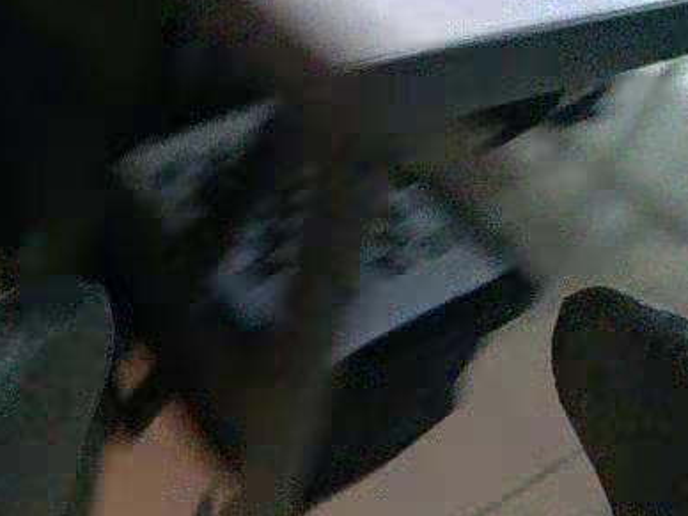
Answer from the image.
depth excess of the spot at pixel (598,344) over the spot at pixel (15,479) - 27 mm
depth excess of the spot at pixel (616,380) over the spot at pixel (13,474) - 23 mm
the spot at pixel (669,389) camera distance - 81 mm
